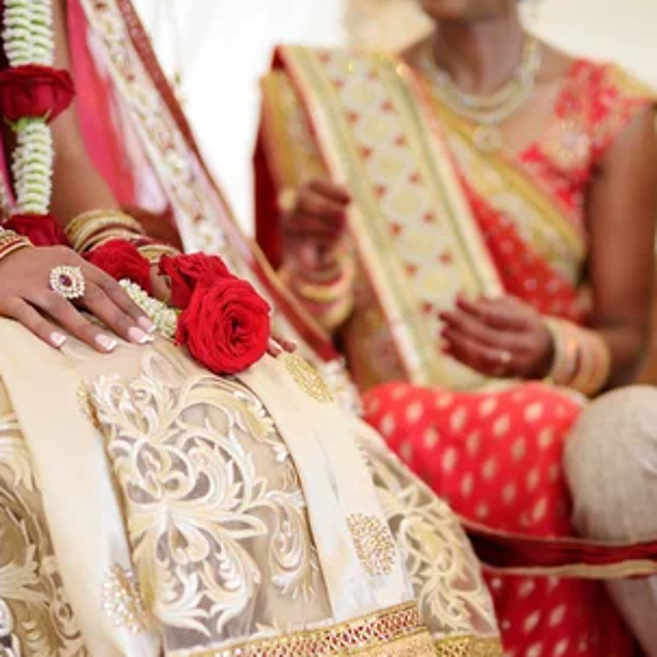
Let's figure out how wide the gold necklace is. Tell me briefly.

Maybe 0.14 m.

